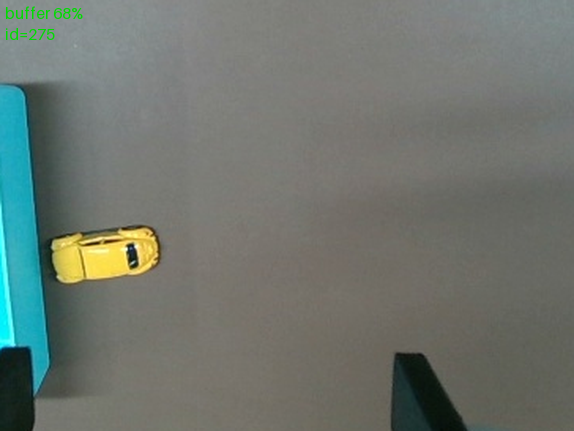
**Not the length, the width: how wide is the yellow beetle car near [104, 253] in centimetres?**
4.8 centimeters

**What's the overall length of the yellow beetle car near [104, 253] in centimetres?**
11.0 centimeters

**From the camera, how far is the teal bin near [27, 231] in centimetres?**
59.3 centimeters

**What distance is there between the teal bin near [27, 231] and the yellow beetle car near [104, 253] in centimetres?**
7.7 centimeters

